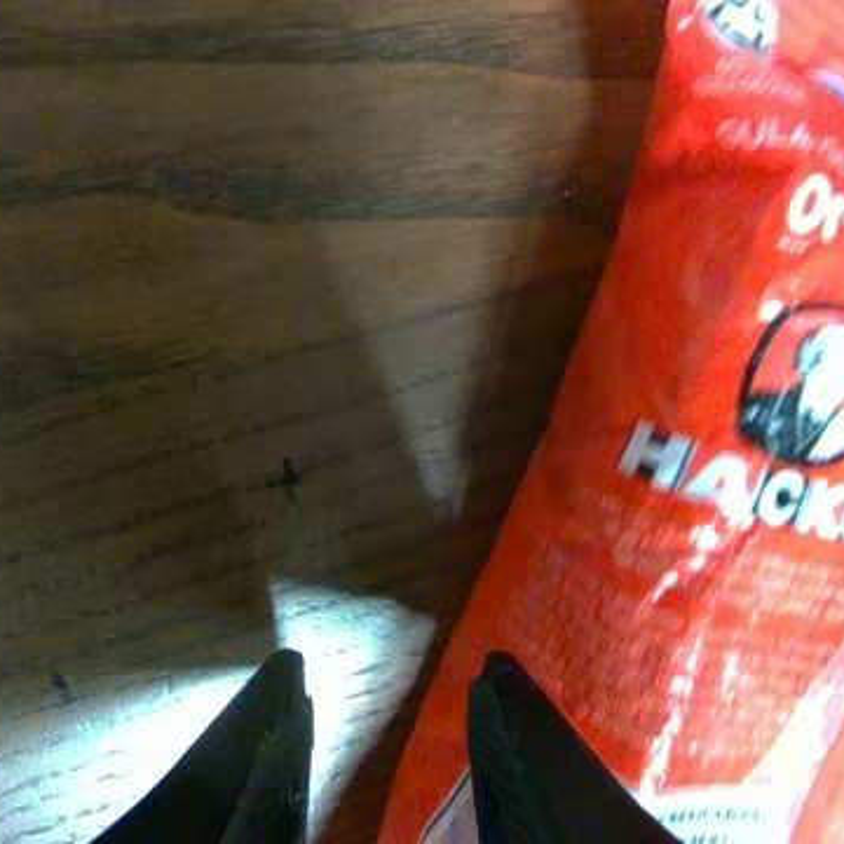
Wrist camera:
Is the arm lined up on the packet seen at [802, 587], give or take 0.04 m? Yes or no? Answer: No
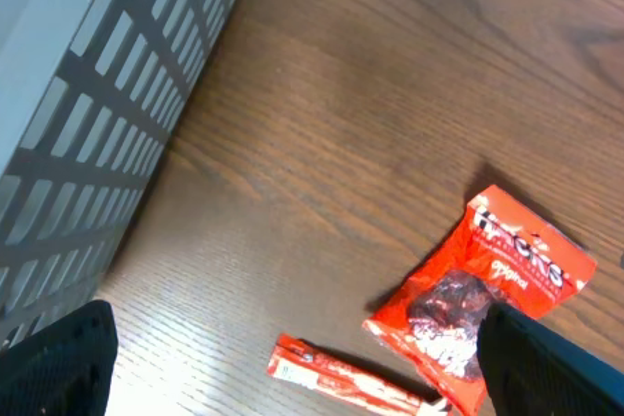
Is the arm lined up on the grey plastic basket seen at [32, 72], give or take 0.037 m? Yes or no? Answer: No
